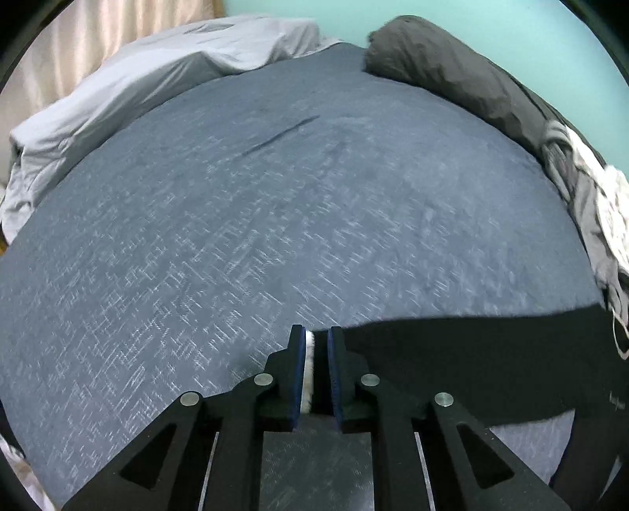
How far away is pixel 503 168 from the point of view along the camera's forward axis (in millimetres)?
368

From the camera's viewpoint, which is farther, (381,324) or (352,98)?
(352,98)

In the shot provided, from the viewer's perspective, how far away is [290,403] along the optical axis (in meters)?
0.072

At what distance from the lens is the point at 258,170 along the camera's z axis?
0.264 metres

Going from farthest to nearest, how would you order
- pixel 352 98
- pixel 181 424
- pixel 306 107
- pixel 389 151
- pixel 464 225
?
pixel 352 98
pixel 306 107
pixel 389 151
pixel 464 225
pixel 181 424

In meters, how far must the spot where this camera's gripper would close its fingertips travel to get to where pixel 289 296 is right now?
0.069

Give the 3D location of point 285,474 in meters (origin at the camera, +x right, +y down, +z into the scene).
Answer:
(-0.021, 0.145, 0.124)

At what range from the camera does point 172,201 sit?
0.227m

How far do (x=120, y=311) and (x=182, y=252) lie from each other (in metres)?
0.083

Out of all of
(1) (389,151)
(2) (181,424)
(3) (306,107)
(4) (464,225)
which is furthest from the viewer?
(3) (306,107)

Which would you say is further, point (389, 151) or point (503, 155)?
point (503, 155)

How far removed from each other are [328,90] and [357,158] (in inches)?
10.89

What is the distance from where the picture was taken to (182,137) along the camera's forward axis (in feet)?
0.948

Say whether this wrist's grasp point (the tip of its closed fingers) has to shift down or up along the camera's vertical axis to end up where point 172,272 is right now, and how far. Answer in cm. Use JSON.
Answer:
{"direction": "up", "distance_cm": 3.0}

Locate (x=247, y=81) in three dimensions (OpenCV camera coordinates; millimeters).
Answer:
(-159, -436, 427)

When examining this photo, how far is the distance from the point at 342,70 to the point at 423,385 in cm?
76.4

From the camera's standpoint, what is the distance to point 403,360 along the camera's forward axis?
6.24 inches

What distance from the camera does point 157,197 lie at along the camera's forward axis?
22.8 cm

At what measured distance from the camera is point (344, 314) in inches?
7.60

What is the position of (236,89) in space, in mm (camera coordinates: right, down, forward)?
(-171, -383, 395)

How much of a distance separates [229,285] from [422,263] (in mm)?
183

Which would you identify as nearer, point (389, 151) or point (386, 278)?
point (386, 278)

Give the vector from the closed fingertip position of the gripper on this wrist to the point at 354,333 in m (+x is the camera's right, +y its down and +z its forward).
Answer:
(0.028, 0.013, 0.041)

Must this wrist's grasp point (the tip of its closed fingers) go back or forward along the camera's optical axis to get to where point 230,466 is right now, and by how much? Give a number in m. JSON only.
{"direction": "back", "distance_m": 0.088}

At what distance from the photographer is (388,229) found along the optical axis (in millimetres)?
244

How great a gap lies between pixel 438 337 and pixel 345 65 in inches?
31.77

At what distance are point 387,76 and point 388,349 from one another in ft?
2.487
